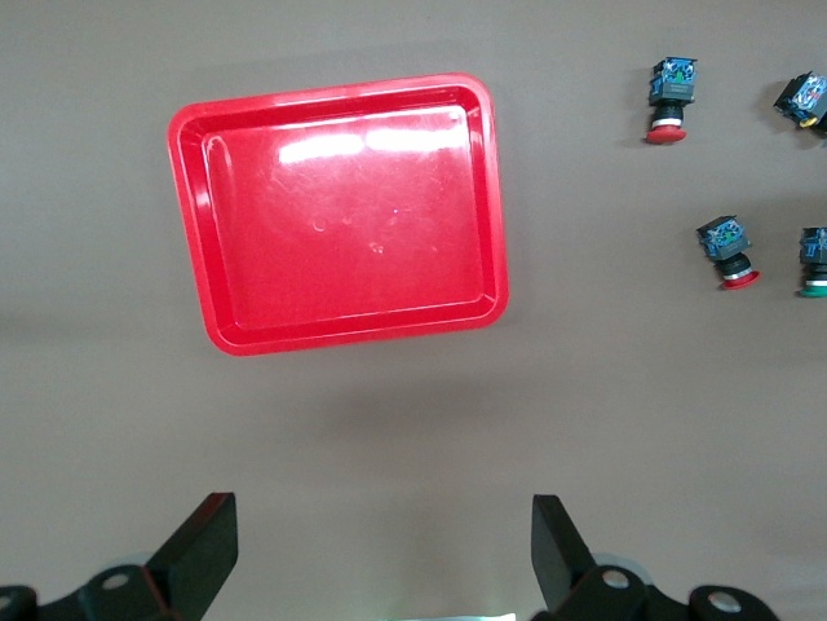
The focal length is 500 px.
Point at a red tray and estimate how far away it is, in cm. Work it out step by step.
Pixel: (343, 210)
Endpoints: (186, 233), (499, 196)
Apparent span = sqrt((499 - 186)**2 + (233 - 196)**2) = 315 px
Real span ~ 33.0 cm
Depth = focal length * real span / apparent span = 500 * 33.0 / 315 = 52.4 cm
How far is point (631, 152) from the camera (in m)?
0.544
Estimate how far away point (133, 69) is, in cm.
51.2
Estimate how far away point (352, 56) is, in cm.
51.6
